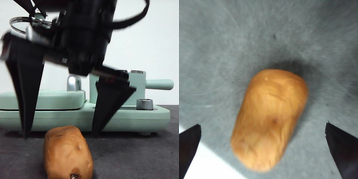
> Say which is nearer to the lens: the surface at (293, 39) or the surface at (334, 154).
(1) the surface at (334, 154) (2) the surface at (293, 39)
1
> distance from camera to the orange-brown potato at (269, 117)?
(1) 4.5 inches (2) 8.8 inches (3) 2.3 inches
1
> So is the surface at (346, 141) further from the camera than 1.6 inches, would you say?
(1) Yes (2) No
1
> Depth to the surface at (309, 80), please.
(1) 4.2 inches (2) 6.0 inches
2
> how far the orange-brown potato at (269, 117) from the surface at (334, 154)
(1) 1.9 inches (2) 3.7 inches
1
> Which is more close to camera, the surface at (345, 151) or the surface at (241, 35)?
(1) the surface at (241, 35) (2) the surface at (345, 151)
2
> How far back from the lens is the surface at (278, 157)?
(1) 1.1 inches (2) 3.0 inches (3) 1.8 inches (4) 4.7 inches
4
